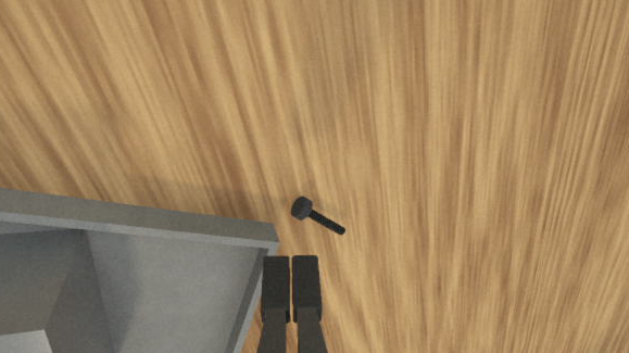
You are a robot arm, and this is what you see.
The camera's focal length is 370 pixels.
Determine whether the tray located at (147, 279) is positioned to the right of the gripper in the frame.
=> nope
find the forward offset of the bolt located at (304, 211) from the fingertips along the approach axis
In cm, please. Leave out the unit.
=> 3.0
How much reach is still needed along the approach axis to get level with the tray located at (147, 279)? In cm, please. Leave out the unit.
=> 1.6
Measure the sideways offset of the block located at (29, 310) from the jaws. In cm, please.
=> left by 7.2
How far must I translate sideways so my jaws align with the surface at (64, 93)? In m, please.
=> left by 0.070
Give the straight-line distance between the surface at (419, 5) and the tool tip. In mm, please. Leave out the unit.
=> 101
